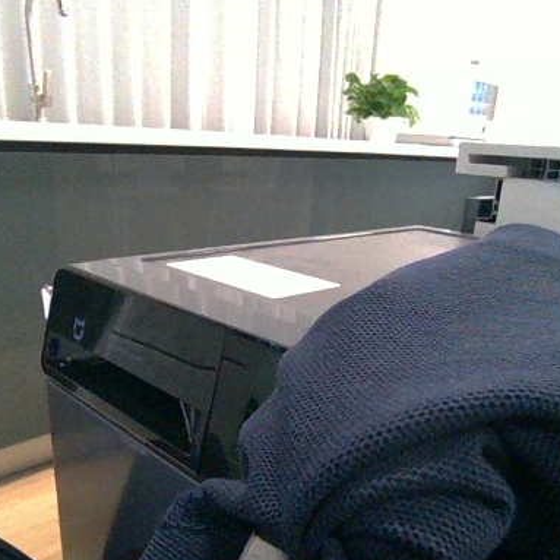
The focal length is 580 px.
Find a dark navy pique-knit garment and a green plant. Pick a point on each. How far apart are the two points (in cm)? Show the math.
Dark navy pique-knit garment: pixel (508, 408), depth ≈ 6.8 cm
Green plant: pixel (377, 98), depth ≈ 231.4 cm
Gap in the image plane ≈ 107.0 cm
Depth gap = 231.4 - 6.8 = 224.6 cm
Straight-line distance = √(gap in the image plane² + depth gap²) = √(107.0² + 224.6²) = 248.8 cm
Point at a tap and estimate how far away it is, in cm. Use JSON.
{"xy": [43, 98], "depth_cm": 170.6}
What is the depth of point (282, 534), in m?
0.074
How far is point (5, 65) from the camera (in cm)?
165.1
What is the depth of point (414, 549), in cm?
6.4
